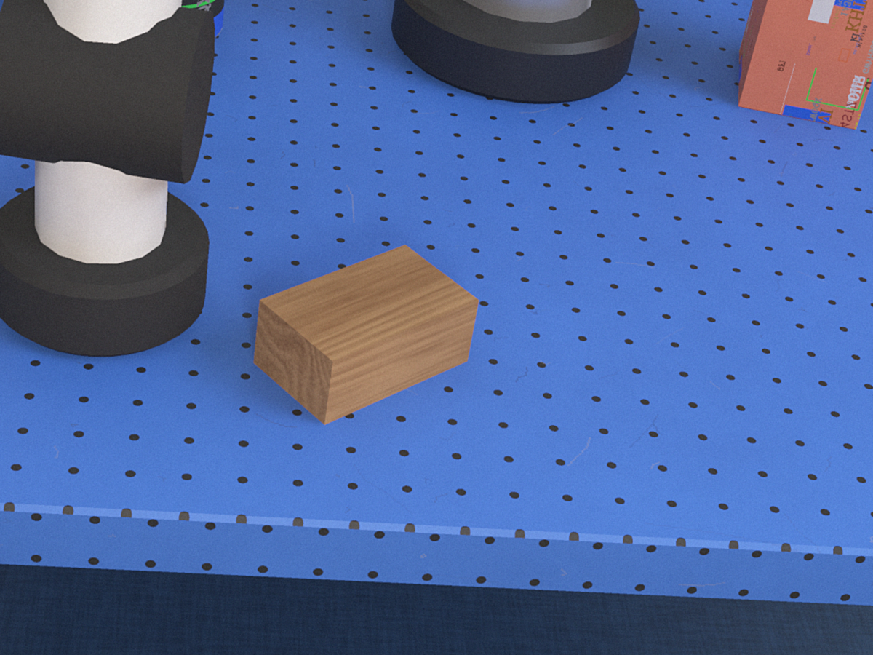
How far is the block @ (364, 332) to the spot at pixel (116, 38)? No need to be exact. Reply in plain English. The distance is about 14 cm.
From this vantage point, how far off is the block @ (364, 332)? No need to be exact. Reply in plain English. 67 cm.
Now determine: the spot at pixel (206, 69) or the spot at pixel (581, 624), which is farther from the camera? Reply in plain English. The spot at pixel (581, 624) is farther.
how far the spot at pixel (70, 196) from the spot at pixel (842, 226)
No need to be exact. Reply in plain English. 39 cm or so.
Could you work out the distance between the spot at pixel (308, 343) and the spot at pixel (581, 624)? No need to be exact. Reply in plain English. They're about 87 cm apart.
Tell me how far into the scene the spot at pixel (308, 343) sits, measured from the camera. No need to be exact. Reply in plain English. 66 cm, roughly.
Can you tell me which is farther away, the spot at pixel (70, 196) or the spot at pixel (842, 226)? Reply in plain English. The spot at pixel (842, 226) lies farther out.
